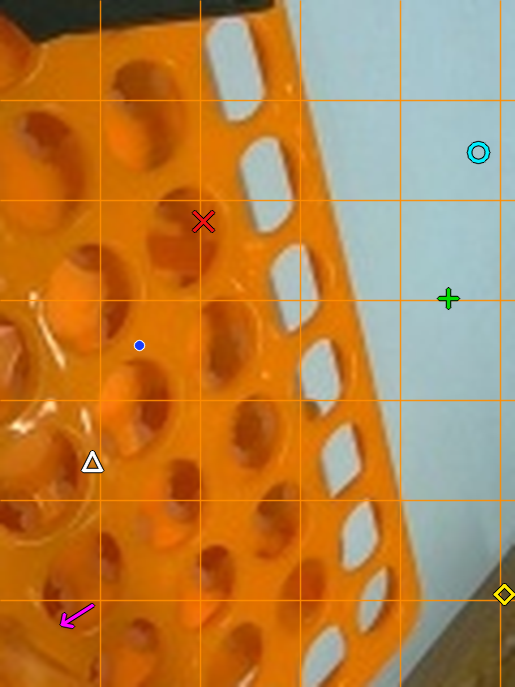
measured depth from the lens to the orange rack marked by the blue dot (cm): 16.4
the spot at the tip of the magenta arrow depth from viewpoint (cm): 16.3
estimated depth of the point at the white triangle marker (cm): 16.1
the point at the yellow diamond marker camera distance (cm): 36.4
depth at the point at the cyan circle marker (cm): 31.9
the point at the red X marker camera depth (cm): 17.5
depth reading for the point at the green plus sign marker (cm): 32.1
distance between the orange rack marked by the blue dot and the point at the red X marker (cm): 2.7
